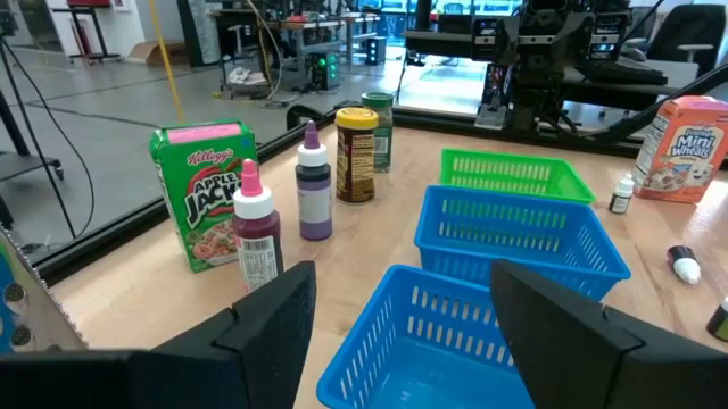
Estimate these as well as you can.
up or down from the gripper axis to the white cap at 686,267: down
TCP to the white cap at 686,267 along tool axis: 199 millimeters
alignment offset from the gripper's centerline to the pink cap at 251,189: left 92 millimeters; down 21 millimeters
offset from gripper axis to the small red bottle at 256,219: left 89 millimeters; down 42 millimeters
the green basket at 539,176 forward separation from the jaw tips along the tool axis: 345 millimeters
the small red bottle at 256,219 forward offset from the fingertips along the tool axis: 147 millimeters
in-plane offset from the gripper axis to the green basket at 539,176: right 202 millimeters; down 63 millimeters
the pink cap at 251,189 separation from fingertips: 178 millimeters
